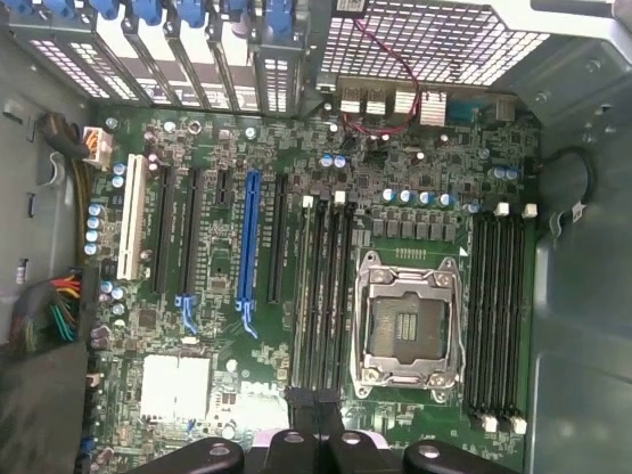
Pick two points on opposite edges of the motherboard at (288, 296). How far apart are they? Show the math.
Physical span: about 30.4 cm
Endpoints: (100, 294), (531, 300)
Span in pixels = sqrt((531 - 100)^2 + (300 - 294)^2) = 431 px
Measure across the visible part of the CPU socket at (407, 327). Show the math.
Physical span: about 8.3 cm
Endpoints: (405, 387), (411, 268)
Span in pixels = sqrt((411 - 405)^2 + (387 - 268)^2) = 119 px
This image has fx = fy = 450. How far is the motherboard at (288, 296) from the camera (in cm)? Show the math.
Depth = focal length * physical span / span in pixels = 450 * 30.4 / 431 = 31.7 cm
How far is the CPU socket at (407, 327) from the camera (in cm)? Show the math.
Depth = focal length * physical span / span in pixels = 450 * 8.3 / 119 = 31.4 cm
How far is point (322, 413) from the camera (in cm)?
12.0
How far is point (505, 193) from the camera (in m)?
0.326
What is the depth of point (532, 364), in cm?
31.7
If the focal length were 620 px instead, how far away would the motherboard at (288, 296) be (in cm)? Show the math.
Depth = focal length * physical span / span in pixels = 620 * 30.4 / 431 = 43.7 cm
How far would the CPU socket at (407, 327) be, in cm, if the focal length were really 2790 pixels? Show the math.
Depth = focal length * physical span / span in pixels = 2790 * 8.3 / 119 = 194.6 cm
